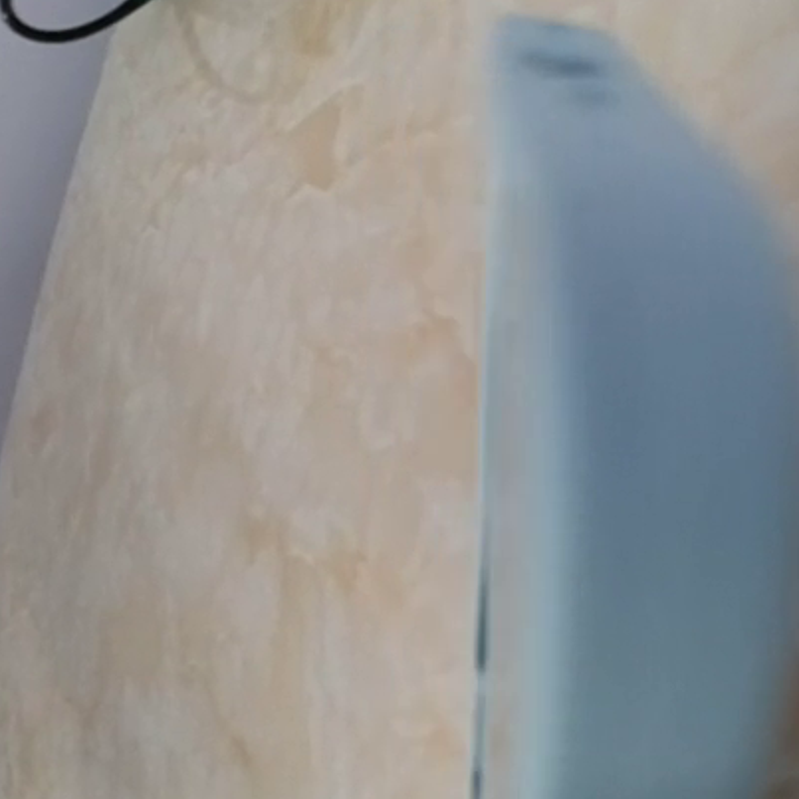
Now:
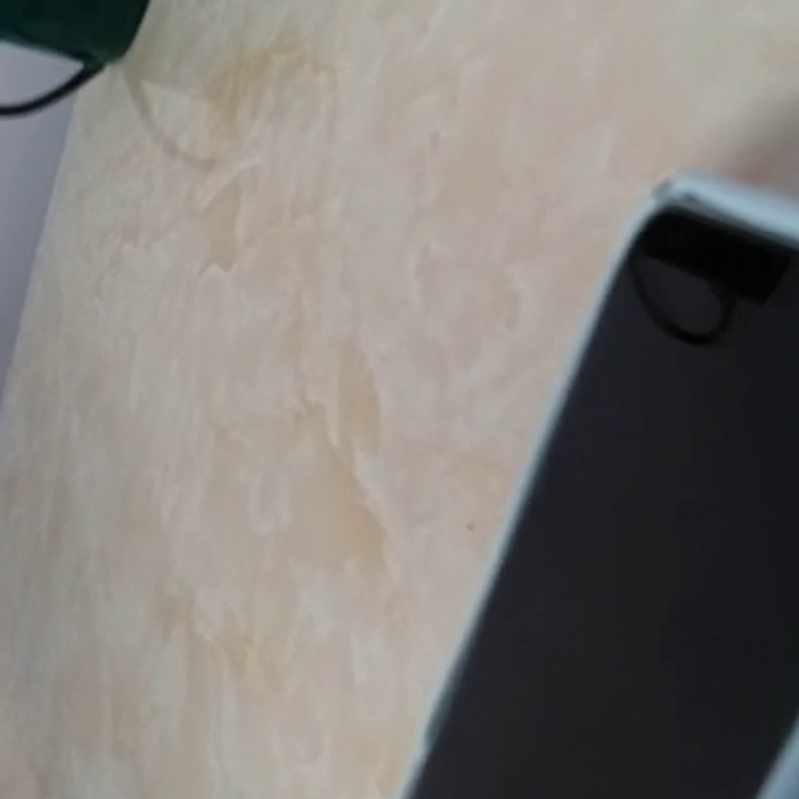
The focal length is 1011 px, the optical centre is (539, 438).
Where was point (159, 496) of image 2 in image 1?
[240, 419]
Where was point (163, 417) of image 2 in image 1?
[244, 339]
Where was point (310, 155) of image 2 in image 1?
[429, 72]
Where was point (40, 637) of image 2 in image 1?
[83, 570]
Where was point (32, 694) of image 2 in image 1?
[72, 629]
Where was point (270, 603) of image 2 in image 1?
[389, 519]
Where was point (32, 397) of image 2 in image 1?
[68, 330]
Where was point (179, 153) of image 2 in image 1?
[255, 76]
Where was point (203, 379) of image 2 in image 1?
[296, 299]
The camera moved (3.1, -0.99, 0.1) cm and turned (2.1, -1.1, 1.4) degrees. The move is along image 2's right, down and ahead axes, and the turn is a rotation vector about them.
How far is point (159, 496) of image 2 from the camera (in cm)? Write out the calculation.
Same point in image 1: (240, 419)
Lens distortion: too large to triangulate
Estimated depth: about 28.9 cm
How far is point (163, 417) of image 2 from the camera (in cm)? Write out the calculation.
Same point in image 1: (244, 339)
Lens distortion: too large to triangulate
Estimated depth: about 29.6 cm
